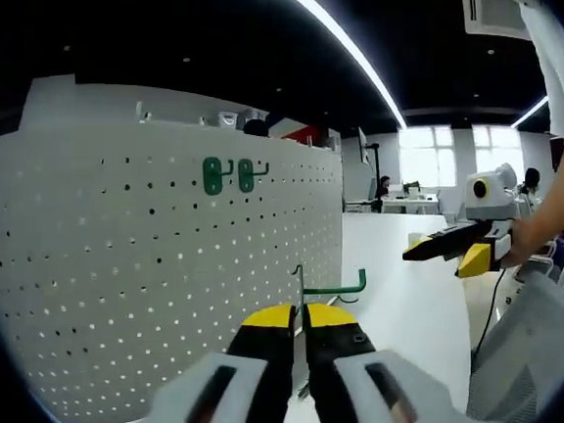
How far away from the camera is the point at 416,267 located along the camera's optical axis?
60.2cm

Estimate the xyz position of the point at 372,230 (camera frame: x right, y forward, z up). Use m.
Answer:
(0.576, 1.232, -0.124)

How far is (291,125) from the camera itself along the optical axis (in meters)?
4.450

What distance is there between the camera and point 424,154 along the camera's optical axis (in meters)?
4.498

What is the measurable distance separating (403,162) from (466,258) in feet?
18.989

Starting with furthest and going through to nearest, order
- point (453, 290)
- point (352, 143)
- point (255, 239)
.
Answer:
1. point (352, 143)
2. point (453, 290)
3. point (255, 239)

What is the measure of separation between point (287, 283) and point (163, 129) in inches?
11.84

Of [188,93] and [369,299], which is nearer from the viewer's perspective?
[369,299]

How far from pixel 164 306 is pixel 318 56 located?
3.119 meters

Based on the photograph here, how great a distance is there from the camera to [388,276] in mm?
586

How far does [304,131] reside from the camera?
4566mm

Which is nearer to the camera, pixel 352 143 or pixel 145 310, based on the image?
pixel 145 310

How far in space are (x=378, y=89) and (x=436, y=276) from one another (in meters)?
3.299

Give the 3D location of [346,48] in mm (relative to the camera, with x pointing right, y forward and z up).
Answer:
(697, 1740, 1865)

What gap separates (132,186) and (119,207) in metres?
0.024

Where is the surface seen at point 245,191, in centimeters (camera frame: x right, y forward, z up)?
(-4.9, 27.1, 2.6)

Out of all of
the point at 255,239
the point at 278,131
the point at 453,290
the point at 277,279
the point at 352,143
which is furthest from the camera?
the point at 352,143

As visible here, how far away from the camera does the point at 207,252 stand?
231 millimetres

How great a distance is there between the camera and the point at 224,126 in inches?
96.54

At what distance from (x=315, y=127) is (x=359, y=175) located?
5.536ft

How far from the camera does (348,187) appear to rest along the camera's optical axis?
5.233 m

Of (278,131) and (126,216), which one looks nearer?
(126,216)

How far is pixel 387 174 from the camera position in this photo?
199.20 inches
